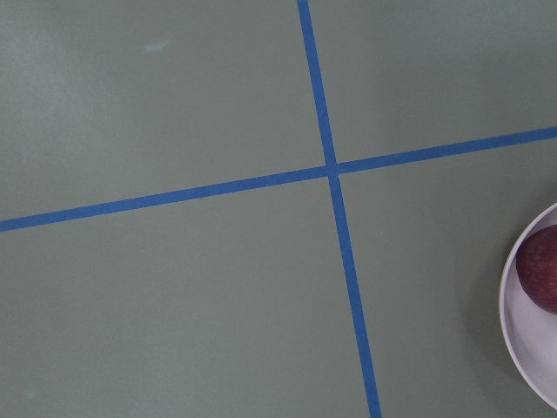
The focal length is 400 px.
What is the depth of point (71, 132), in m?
0.375
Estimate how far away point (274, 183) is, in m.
0.369
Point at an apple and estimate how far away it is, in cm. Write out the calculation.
Position in the image: (541, 269)
Edge pixels: (536, 232), (536, 304)
Size in pixels = 304 - 232 = 72 px
Actual size ~ 5.9 cm
Distance from the camera = focal length * actual size / size in pixels = 400 * 5.9 / 72 = 32.8 cm
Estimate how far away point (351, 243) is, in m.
0.365
